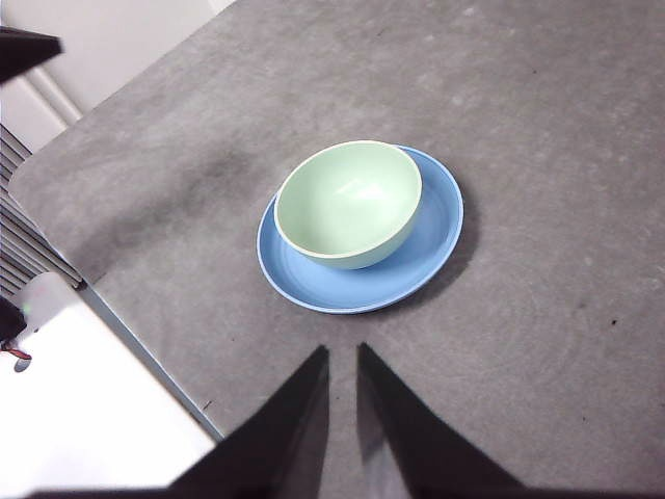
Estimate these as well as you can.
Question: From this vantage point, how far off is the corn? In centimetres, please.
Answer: Not in frame

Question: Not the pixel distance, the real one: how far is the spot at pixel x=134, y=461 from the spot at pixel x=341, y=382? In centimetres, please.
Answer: Approx. 18.2 centimetres

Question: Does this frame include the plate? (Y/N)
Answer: Y

